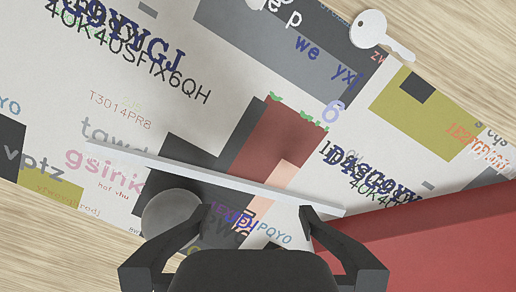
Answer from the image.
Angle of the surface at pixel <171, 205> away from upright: 26°
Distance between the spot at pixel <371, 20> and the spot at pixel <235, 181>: 17.3 centimeters
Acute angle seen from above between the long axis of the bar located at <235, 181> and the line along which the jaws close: 16°
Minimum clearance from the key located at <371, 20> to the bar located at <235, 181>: 14.3 centimeters
